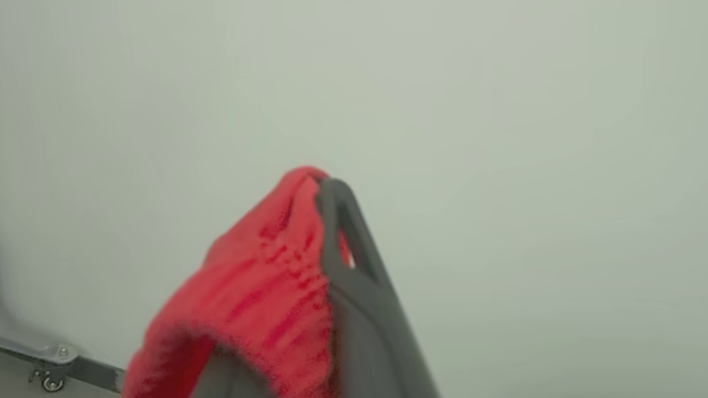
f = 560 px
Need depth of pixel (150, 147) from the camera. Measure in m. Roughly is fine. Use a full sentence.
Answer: Pixel (150, 147) lies at roughly 0.84 m from the camera.
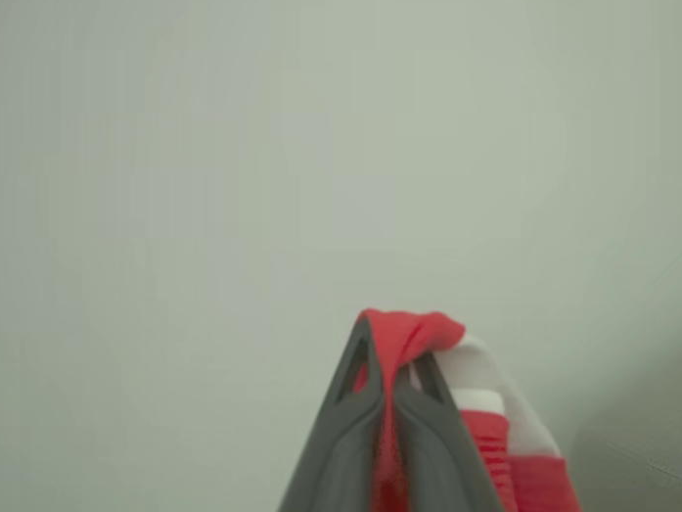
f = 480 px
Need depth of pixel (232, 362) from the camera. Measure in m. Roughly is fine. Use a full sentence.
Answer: Pixel (232, 362) lies at roughly 0.67 m from the camera.
